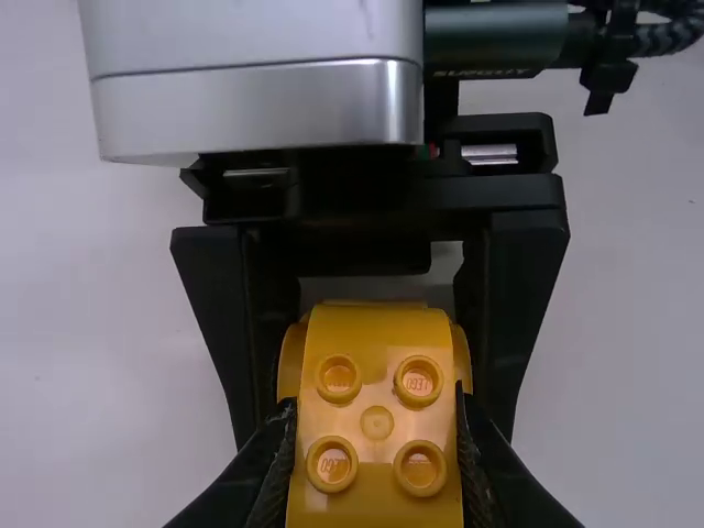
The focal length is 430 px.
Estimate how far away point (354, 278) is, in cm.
17.8
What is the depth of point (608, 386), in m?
0.15
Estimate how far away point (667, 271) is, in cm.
17.5
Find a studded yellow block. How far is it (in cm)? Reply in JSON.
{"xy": [372, 371], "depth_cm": 9.1}
